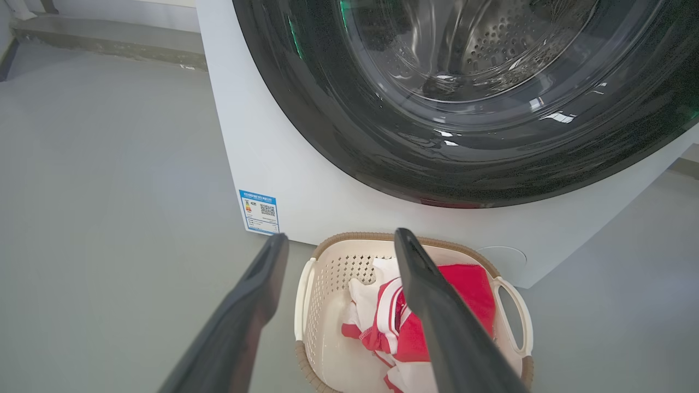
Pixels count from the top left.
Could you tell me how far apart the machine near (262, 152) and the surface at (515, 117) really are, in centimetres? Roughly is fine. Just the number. 32
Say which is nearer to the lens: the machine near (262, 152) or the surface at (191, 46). machine near (262, 152)
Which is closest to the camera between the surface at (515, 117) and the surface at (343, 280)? surface at (515, 117)
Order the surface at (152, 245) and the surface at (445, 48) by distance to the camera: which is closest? surface at (445, 48)
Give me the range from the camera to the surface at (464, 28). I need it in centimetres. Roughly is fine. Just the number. 26
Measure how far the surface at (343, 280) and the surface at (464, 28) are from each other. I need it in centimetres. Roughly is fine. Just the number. 39
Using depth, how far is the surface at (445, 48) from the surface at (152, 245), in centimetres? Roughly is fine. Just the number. 58
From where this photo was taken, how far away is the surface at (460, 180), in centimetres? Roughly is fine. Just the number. 32
